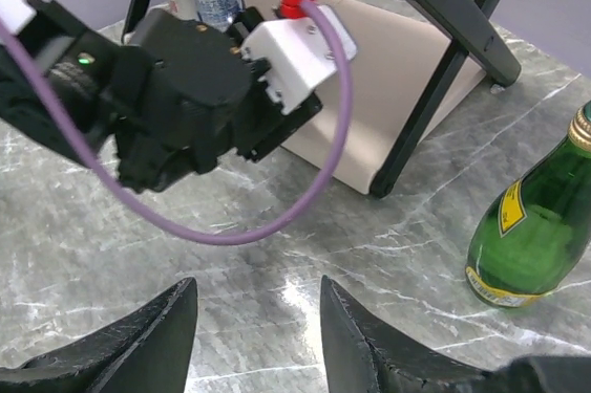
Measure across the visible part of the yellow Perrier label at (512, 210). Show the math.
True span ≈ 2.9 cm
Endpoints: (512, 184), (512, 228)
Span in pixels = 228 - 184 = 44 px
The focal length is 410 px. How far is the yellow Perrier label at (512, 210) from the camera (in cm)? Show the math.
Depth = focal length × true span / span in pixels = 410 × 2.9 / 44 = 27.0 cm
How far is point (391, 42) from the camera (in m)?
0.515
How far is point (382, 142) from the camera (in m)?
0.426
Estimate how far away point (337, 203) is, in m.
0.427
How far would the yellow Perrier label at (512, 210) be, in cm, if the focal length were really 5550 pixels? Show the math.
Depth = focal length × true span / span in pixels = 5550 × 2.9 / 44 = 365.8 cm
